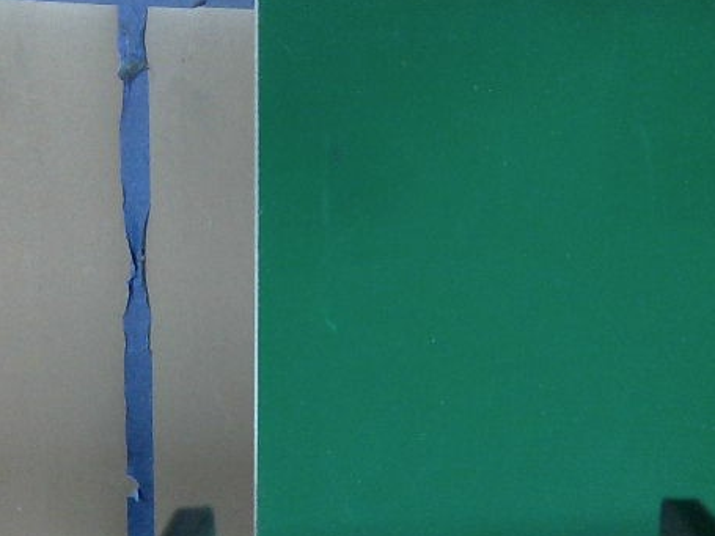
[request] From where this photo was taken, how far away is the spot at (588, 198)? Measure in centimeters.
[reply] 19.5 cm
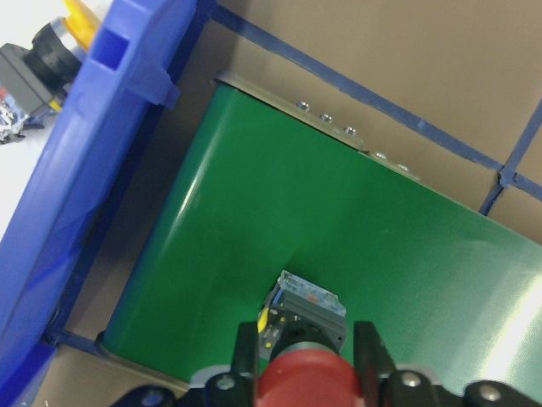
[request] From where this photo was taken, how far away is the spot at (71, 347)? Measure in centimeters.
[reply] 27.2 cm
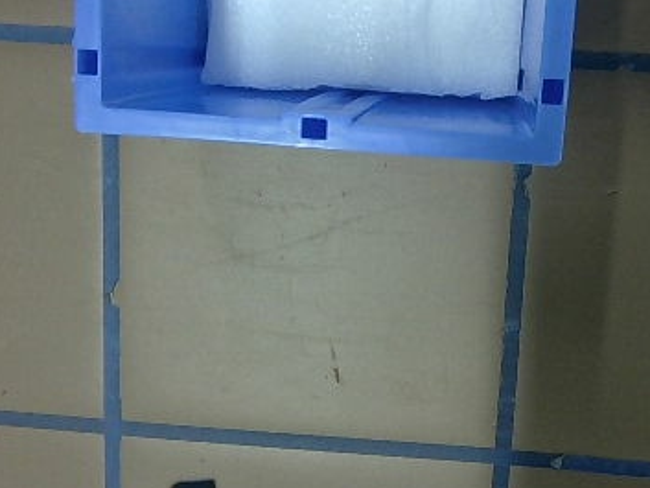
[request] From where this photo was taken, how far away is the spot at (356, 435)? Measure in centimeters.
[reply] 52.5 cm
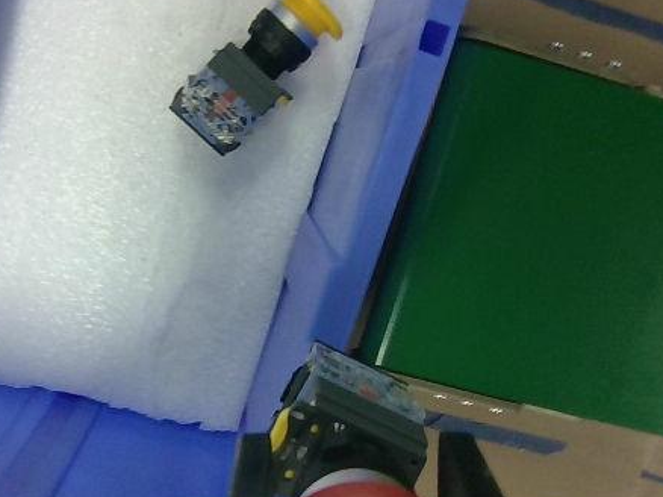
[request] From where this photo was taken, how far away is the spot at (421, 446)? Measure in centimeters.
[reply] 17.3 cm
